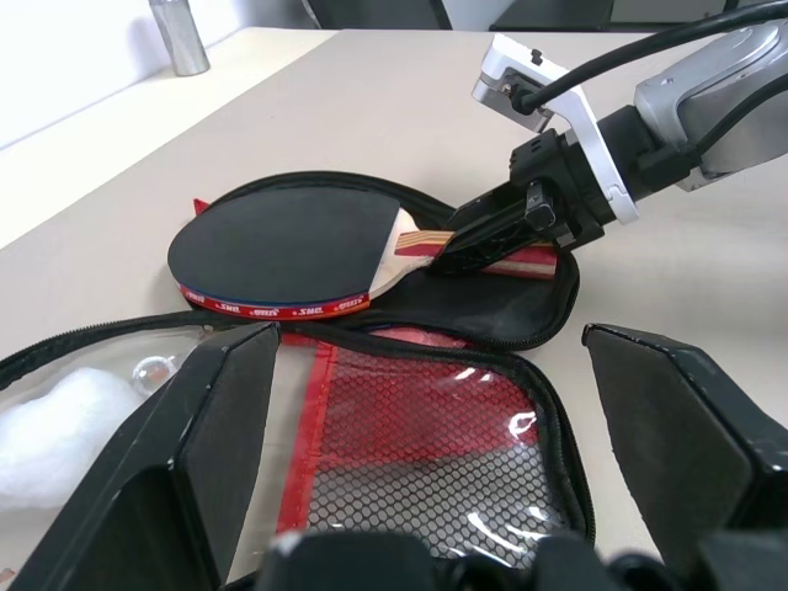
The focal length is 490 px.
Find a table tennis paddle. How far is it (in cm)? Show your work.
Pixel: (313, 245)
Edge pixels: (168, 257), (439, 249)
Apparent size = sqrt((439 - 168)^2 + (257 - 249)^2) = 271 px
Real size: about 17.9 cm
Distance = focal length * real size / apparent size = 490 * 17.9 / 271 = 32.4 cm
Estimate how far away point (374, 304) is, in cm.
28.6
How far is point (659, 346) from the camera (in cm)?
7.8
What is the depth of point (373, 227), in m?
0.329
